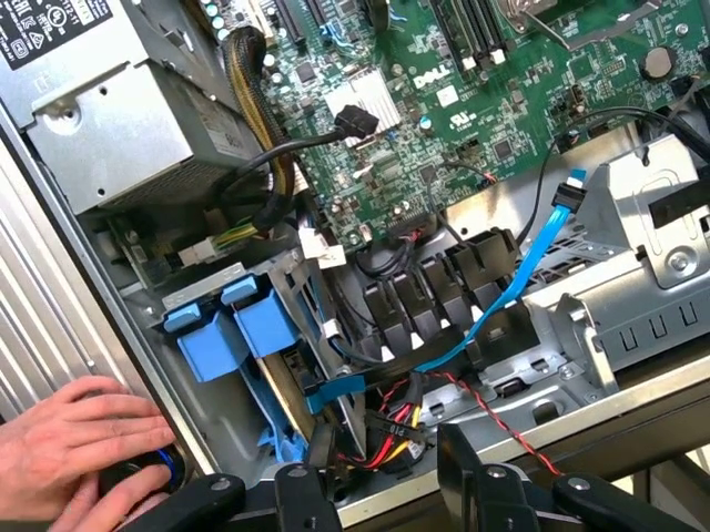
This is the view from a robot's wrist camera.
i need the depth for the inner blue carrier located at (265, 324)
21.6 cm.
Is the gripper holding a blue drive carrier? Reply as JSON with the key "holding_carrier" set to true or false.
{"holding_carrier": false}
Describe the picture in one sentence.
An open desktop computer case shows a green motherboard, a metal power supply, blue drive carriers and loose cables, with a person's hands at the lower left and black gripper parts along the bottom edge.
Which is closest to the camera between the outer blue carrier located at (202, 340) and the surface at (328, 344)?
The outer blue carrier located at (202, 340).
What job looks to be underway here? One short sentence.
Someone seems to be servicing or taking apart a desktop computer.
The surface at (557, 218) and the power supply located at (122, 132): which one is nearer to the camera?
The power supply located at (122, 132).
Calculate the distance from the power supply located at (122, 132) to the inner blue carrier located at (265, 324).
10.8 cm.
